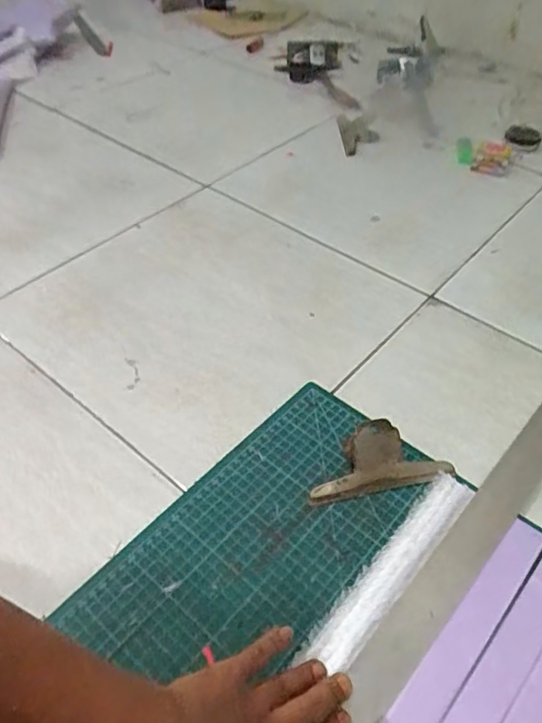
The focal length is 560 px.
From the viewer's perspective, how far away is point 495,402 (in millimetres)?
594

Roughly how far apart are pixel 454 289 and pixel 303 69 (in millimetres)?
691

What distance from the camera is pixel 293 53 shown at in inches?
45.21

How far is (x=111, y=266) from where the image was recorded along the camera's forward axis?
751 mm

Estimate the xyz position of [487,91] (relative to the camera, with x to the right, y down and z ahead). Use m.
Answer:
(0.421, -0.525, 1.106)

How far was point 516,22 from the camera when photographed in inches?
45.23

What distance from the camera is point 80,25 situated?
1.187 m

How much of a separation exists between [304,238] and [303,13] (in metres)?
0.853

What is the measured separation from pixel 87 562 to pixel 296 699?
20.6 cm

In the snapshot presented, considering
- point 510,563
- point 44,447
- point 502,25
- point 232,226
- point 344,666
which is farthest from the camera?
point 502,25

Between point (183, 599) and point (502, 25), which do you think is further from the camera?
point (502, 25)

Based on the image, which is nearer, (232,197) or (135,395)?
(135,395)

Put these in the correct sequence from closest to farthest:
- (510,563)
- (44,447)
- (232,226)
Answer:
(510,563), (44,447), (232,226)

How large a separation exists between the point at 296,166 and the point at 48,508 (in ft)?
2.169

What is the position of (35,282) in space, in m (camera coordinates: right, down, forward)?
(-0.303, -0.101, 0.725)

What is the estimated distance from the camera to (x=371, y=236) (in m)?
0.787

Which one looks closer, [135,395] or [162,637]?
[162,637]

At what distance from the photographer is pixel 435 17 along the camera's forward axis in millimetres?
1241

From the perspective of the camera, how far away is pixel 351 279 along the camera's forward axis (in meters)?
0.731

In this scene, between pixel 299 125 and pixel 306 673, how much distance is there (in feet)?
2.924

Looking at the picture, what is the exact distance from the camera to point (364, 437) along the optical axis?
1.690ft

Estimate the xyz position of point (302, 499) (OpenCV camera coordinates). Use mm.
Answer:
(29, 126, 511)

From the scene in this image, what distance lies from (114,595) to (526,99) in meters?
0.971
